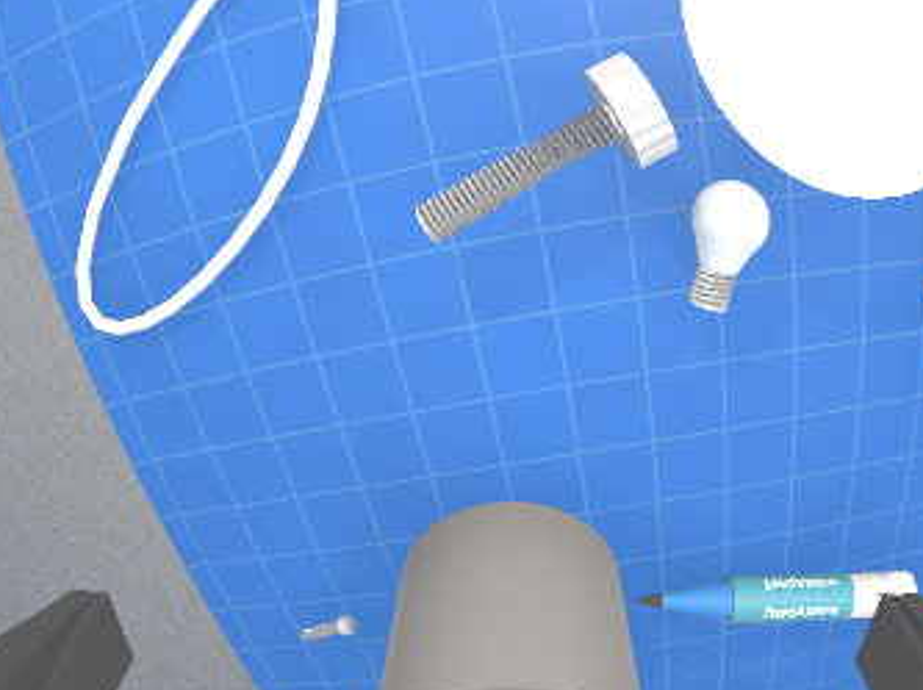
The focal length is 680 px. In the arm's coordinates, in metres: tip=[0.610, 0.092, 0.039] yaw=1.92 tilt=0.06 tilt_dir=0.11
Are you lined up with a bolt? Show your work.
Bolt: pixel (564, 145)
Going straight down, the gripper lands at: (501, 292)
Error right in the picture ≈ 0.015 m
Error up in the picture ≈ 0.045 m
Picture right, in the arm's axes = (cos(yaw), sin(yaw)) = (cos(1.92), sin(1.92)) = (-0.342, 0.940)
Picture up, in the arm's axes = (-sin(yaw), cos(yaw)) = (-0.940, -0.342)
Move = error right × picture right + error up × picture up = 0.015 × (-0.342, 0.940) + 0.045 × (-0.940, -0.342) = (-0.047, -0.001) m
Target = tip + move = (0.610, 0.092) + (-0.047, -0.001) = (0.563, 0.091) m
Distance to move = √((-0.047)² + (-0.001)²) = 0.047 m
Lined up (within 0.02 m)? 0.047 ≥ 0.02, so no
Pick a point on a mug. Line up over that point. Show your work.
Mug: pixel (500, 630)
Going straight down, the gripper lands at: (501, 292)
Error right in the picture ≈ 0.000 m
Error up in the picture ≈ -0.075 m
Picture right, in the arm's axes = (cos(yaw), sin(yaw)) = (cos(1.92), sin(1.92)) = (-0.342, 0.940)
Picture up, in the arm's axes = (-sin(yaw), cos(yaw)) = (-0.940, -0.342)
Move = error right × picture right + error up × picture up = 0.000 × (-0.342, 0.940) + (-0.075) × (-0.940, -0.342) = (0.070, 0.026) m
Target = tip + move = (0.610, 0.092) + (0.070, 0.026) = (0.680, 0.118) m
Distance to move = √(0.070² + 0.026²) = 0.075 m
Lined up already (within 0.02 m)? 0.075 ≥ 0.02, so no
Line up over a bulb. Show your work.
Bulb: pixel (724, 239)
Going straight down, the gripper lands at: (501, 292)
Error right in the picture ≈ 0.059 m
Error up in the picture ≈ 0.023 m
Picture right, in the arm's axes = (cos(yaw), sin(yaw)) = (cos(1.92), sin(1.92)) = (-0.342, 0.940)
Picture up, in the arm's axes = (-sin(yaw), cos(yaw)) = (-0.940, -0.342)
Move = error right × picture right + error up × picture up = 0.059 × (-0.342, 0.940) + 0.023 × (-0.940, -0.342) = (-0.042, 0.048) m
Target = tip + move = (0.610, 0.092) + (-0.042, 0.048) = (0.568, 0.140) m
Distance to move = √((-0.042)² + 0.048²) = 0.064 m
Lined up already (within 0.02 m)? 0.064 ≥ 0.02, so no
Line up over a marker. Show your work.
Marker: pixel (785, 597)
Going straight down, the gripper lands at: (501, 292)
Error right in the picture ≈ 0.109 m
Error up in the picture ≈ -0.108 m
Picture right, in the arm's axes = (cos(yaw), sin(yaw)) = (cos(1.92), sin(1.92)) = (-0.342, 0.940)
Picture up, in the arm's axes = (-sin(yaw), cos(yaw)) = (-0.940, -0.342)
Move = error right × picture right + error up × picture up = 0.109 × (-0.342, 0.940) + (-0.108) × (-0.940, -0.342) = (0.064, 0.139) m
Target = tip + move = (0.610, 0.092) + (0.064, 0.139) = (0.674, 0.231) m
Distance to move = √(0.064² + 0.139²) = 0.153 m
Lined up already (within 0.02 m)? 0.153 ≥ 0.02, so no
